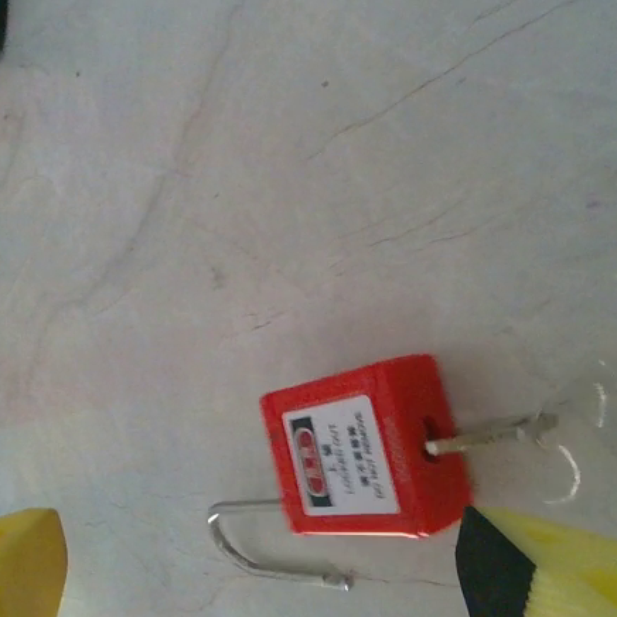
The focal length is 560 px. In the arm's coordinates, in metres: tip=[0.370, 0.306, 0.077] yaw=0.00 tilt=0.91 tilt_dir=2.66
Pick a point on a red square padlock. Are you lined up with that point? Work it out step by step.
Red square padlock: at (365, 445)
Going straight down, the gripper lands at: (413, 474)
Gap right in the picture ≈ -0.012 m
Gap up in the picture ≈ 0.004 m
Picture right, in the arm's axes = (cos(yaw), sin(yaw)) = (cos(0.00), sin(0.00)) = (1.000, 0.000)
Picture up, in the arm's axes = (-sin(yaw), cos(yaw)) = (0.000, 1.000)
Move = gap right · picture right + gap up · picture up = -0.012 · (1.000, 0.000) + 0.004 · (0.000, 1.000) = (-0.012, 0.004) m
New position = tip + move = (0.370, 0.306) + (-0.012, 0.004) = (0.358, 0.310) m
Distance to move = √((-0.012)² + 0.004²) = 0.013 m
Lined up (within 0.02 m)? 0.013 < 0.02, so yes
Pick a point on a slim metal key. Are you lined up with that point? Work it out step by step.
Slim metal key: at (488, 439)
Going straight down, the gripper lands at: (413, 474)
Gap right in the picture ≈ 0.008 m
Gap up in the picture ≈ 0.006 m
Picture right, in the arm's axes = (cos(yaw), sin(yaw)) = (cos(0.00), sin(0.00)) = (1.000, 0.000)
Picture up, in the arm's axes = (-sin(yaw), cos(yaw)) = (0.000, 1.000)
Move = gap right · picture right + gap up · picture up = 0.008 · (1.000, 0.000) + 0.006 · (0.000, 1.000) = (0.008, 0.006) m
New position = tip + move = (0.370, 0.306) + (0.008, 0.006) = (0.378, 0.312) m
Distance to move = √(0.008² + 0.006²) = 0.010 m
Lined up (within 0.02 m)? 0.010 < 0.02, so yes
